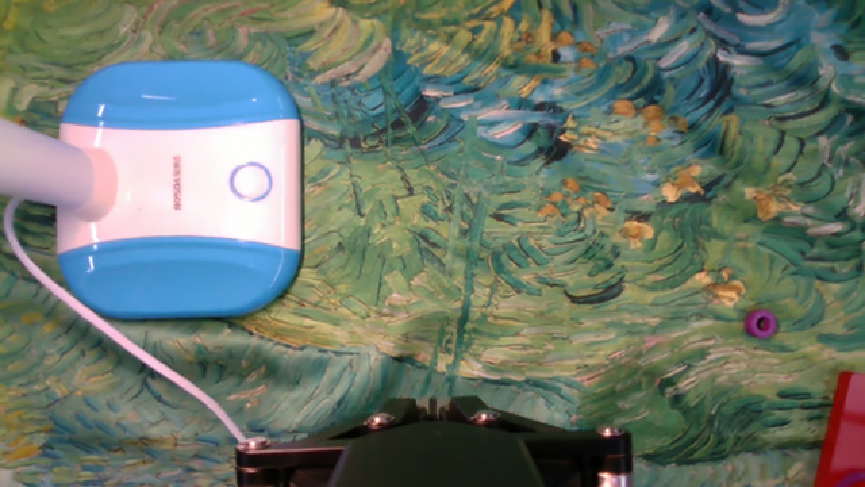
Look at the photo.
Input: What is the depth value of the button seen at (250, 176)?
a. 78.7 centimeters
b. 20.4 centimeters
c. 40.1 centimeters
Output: c
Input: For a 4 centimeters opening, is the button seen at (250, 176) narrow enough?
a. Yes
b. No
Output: a
